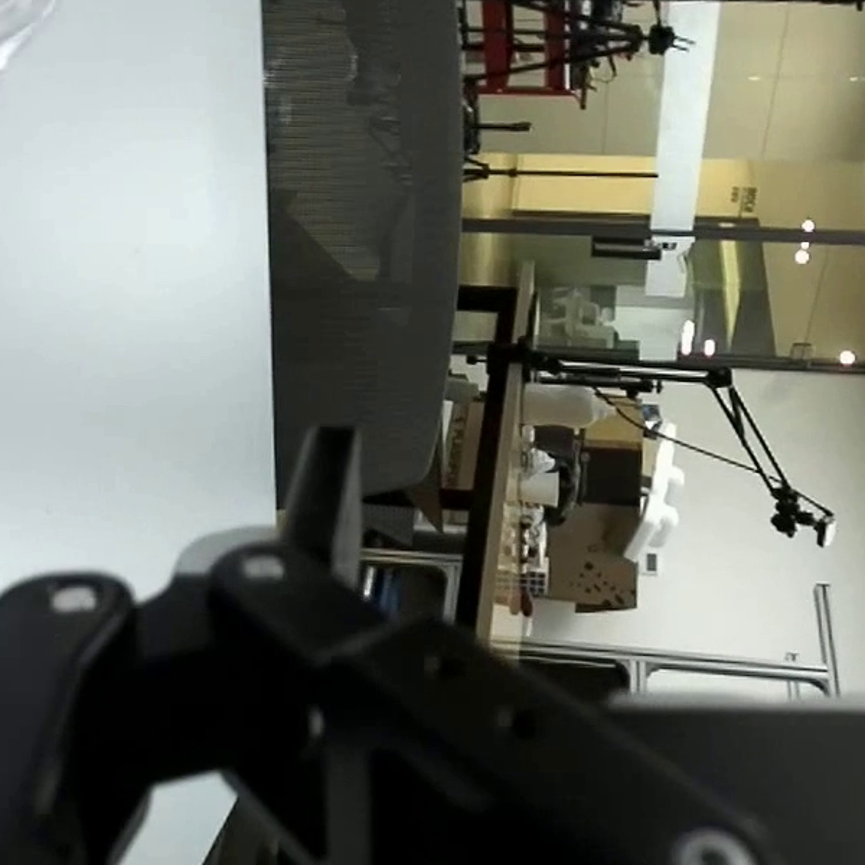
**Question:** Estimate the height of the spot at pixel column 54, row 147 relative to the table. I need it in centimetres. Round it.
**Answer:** roughly 0 centimetres

